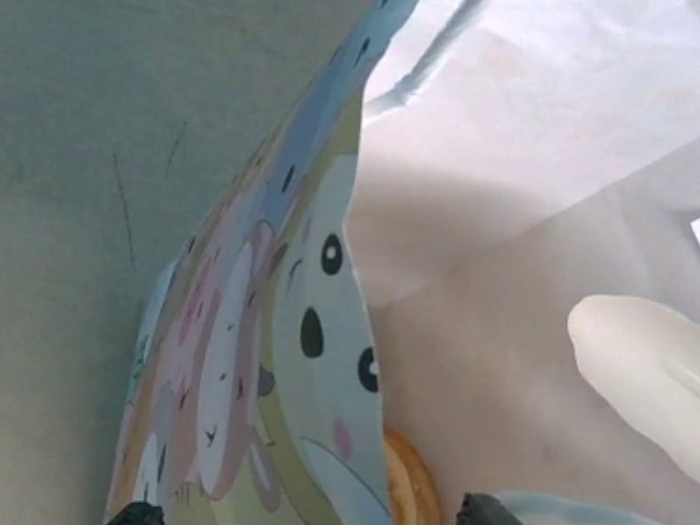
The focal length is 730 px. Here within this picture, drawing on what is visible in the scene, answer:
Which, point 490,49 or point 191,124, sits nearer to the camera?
point 490,49

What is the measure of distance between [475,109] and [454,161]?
0.101ft

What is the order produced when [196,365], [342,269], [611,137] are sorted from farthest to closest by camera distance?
[611,137]
[196,365]
[342,269]

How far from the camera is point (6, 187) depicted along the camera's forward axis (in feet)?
1.121

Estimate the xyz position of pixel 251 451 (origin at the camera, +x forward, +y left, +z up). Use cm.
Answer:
(12.2, 1.7, -3.2)

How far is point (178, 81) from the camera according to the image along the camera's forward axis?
417 millimetres

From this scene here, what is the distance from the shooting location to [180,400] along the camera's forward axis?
7.16 inches

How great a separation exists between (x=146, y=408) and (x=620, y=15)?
0.179m

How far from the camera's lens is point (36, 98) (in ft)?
1.206

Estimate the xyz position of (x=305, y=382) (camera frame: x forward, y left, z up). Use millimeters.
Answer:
(104, 6, -17)

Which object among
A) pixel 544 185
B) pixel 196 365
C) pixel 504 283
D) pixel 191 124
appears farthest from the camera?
pixel 191 124

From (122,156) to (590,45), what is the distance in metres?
0.267

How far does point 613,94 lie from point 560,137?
24 millimetres

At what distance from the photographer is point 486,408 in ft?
0.964

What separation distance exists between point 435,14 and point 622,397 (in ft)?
0.474

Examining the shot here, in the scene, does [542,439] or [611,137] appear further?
[542,439]

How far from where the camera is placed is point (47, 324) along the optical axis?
328mm

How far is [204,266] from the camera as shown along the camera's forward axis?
216 mm

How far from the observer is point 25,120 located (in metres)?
0.360

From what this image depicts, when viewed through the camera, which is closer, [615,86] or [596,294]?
[615,86]

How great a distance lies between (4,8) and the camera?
1.237 feet

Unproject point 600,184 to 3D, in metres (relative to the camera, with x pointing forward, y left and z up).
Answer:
(0.247, -0.082, 0.026)

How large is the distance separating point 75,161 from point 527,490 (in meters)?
0.264
